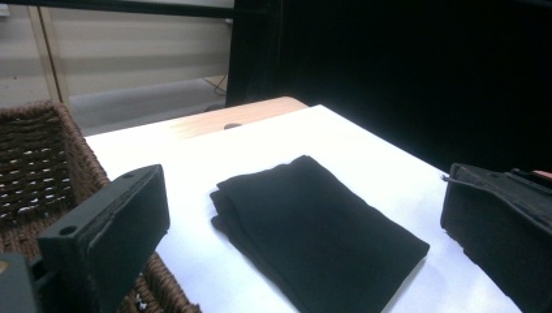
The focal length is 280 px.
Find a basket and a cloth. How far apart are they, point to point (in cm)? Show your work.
Basket: pixel (39, 162), depth ≈ 26.6 cm
Cloth: pixel (318, 228), depth ≈ 35.1 cm
Gap in the image plane ≈ 28.9 cm
Depth gap = 35.1 - 26.6 = 8.5 cm
Total distance = √(gap in the image plane² + depth gap²) = √(28.9² + 8.5²) = 30.1 cm
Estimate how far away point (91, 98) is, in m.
1.746
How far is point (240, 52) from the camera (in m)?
1.413
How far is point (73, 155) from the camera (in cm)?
25.1
